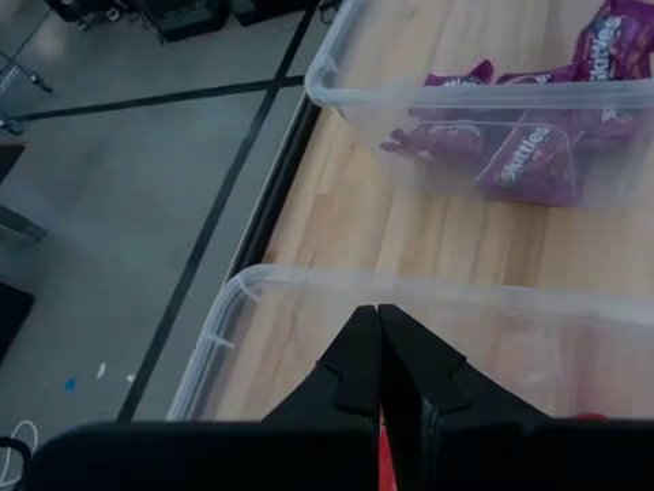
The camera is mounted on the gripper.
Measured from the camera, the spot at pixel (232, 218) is 180.5 cm away.
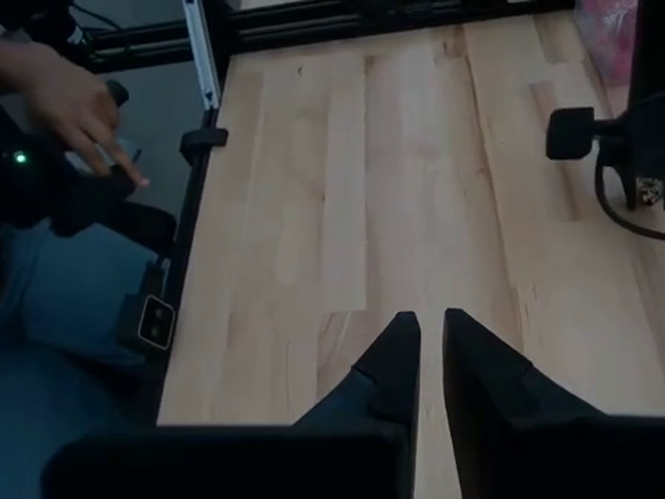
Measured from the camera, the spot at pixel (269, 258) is 48.5 cm away.
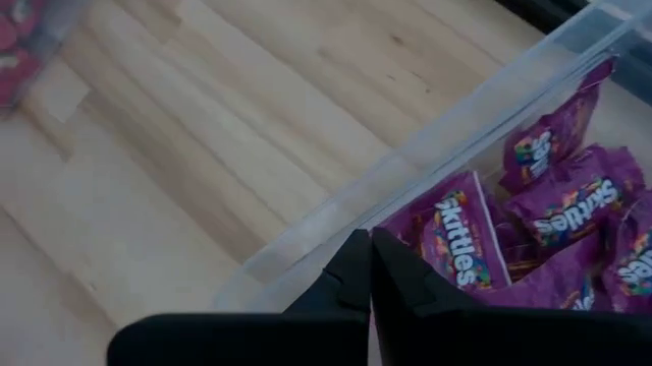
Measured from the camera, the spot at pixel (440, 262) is 19.5 cm away.
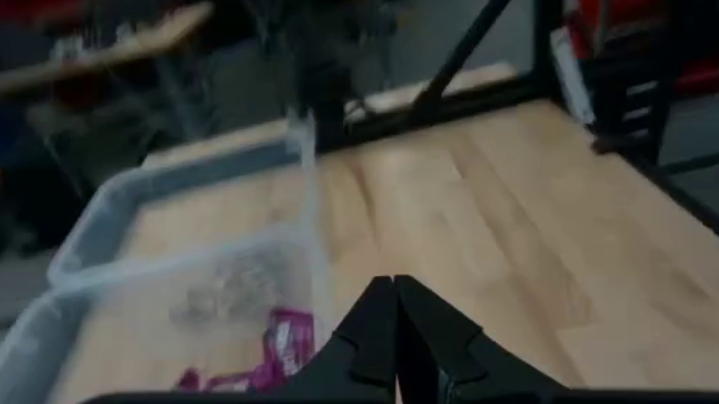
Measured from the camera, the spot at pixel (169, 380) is 44.2 cm away.
